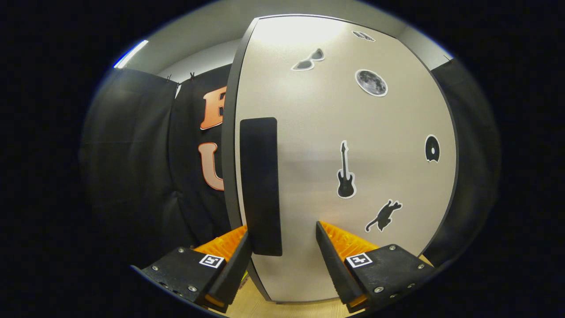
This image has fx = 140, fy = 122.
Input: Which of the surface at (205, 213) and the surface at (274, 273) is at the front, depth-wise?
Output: The surface at (274, 273).
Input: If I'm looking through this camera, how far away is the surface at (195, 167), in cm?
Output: 42.7 centimetres.
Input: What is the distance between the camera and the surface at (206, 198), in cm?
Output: 43.1 centimetres.
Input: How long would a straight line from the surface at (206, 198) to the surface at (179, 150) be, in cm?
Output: 23.1 centimetres.
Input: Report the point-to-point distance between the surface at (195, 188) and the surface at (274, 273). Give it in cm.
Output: 42.3 centimetres.
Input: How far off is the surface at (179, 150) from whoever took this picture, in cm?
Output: 43.1 centimetres.
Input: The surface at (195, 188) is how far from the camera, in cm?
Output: 42.9 centimetres.
